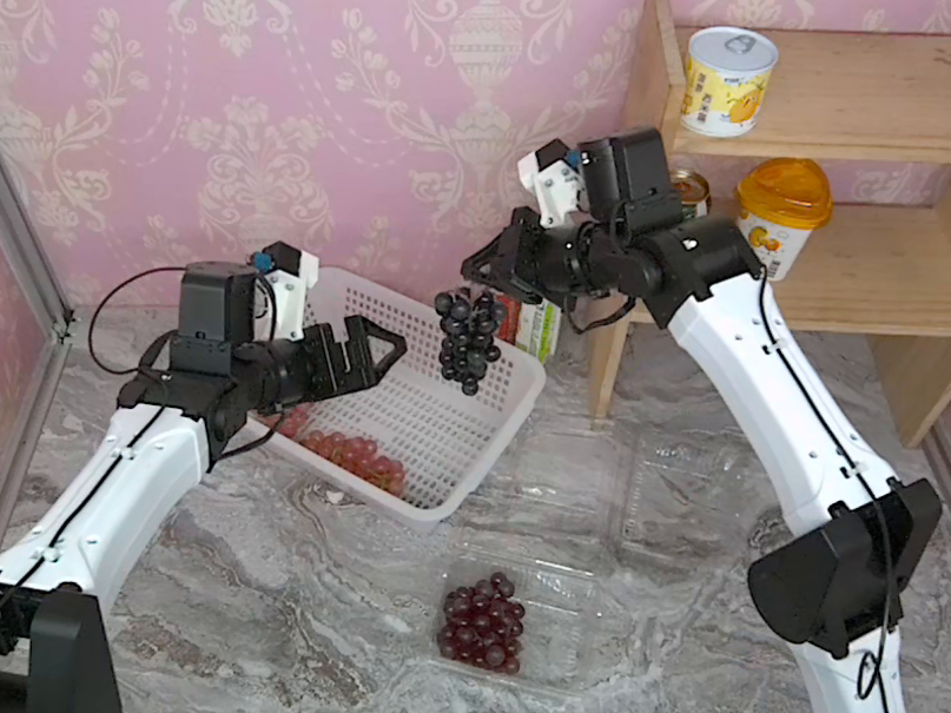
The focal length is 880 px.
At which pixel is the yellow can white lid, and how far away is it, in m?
(726, 72), 0.728 m
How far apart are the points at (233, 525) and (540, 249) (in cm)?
49.9
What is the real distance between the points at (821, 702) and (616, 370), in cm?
45.3
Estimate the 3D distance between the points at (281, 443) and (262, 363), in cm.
23.4
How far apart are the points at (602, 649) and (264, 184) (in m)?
0.685
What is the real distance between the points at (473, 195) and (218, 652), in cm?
62.3
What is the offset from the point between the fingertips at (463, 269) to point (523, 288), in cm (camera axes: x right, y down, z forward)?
4.9, 2.8, -8.3
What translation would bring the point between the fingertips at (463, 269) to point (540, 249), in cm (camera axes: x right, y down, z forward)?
6.2, -0.4, -9.1
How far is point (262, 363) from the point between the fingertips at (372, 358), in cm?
15.3
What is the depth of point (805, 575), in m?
0.576
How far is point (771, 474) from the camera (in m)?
0.610
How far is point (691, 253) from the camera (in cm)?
63.1
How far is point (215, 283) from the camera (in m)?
0.671
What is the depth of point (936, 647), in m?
0.921
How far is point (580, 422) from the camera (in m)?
1.109
